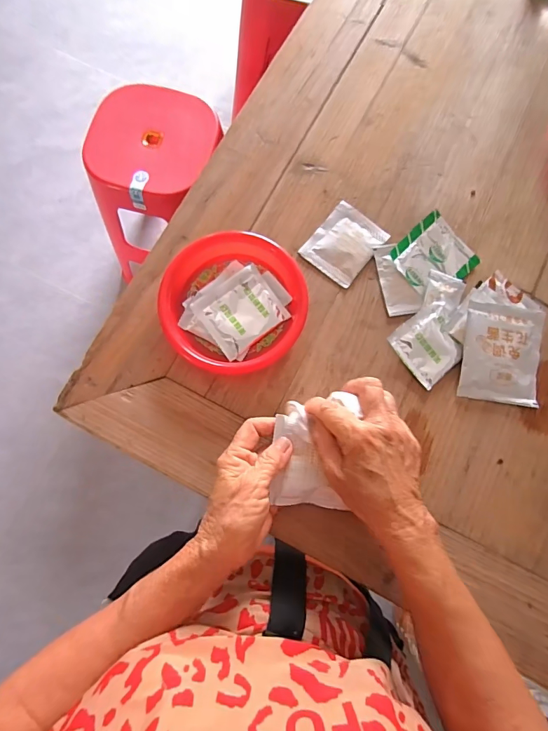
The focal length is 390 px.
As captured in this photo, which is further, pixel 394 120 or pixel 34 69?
pixel 34 69

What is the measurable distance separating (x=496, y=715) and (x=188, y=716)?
0.20 metres

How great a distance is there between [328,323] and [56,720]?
36.9cm

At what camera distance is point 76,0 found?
61.12 inches

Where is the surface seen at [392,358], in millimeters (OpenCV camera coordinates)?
(120, -7, 399)

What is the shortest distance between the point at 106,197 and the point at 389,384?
2.819ft

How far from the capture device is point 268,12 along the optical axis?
3.037 ft

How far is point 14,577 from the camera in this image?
112.6cm

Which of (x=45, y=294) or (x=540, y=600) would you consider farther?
(x=45, y=294)

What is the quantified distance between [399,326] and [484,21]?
418 mm

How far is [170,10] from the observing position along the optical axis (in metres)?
1.59

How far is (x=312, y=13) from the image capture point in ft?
1.60

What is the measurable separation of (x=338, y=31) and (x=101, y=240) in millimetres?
1051

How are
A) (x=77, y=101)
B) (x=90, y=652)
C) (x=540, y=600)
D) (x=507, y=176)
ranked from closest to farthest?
(x=90, y=652)
(x=540, y=600)
(x=507, y=176)
(x=77, y=101)

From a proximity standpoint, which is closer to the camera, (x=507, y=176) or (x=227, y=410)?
(x=227, y=410)

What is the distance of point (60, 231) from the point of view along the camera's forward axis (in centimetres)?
131.3

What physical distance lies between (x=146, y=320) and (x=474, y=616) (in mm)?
375

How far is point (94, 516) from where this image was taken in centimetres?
119.4

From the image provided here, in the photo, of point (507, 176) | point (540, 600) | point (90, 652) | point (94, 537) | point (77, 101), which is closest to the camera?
point (90, 652)

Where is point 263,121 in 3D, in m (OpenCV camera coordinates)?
(-0.013, -0.281, 0.456)

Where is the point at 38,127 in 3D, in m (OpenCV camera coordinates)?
(-0.839, -0.849, 1.409)

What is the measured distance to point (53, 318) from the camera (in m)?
1.26

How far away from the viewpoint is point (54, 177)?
1367 mm
